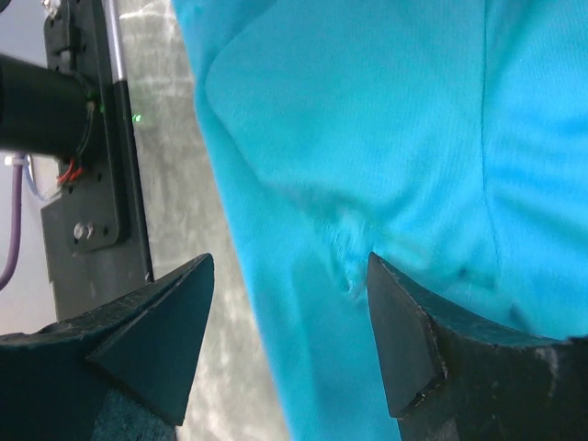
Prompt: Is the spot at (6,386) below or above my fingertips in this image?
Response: Below.

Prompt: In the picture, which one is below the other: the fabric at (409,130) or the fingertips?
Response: The fingertips.

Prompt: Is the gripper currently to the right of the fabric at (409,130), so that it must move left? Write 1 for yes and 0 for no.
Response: 0

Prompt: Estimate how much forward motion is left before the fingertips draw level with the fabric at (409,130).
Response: Roughly 3.5 centimeters.

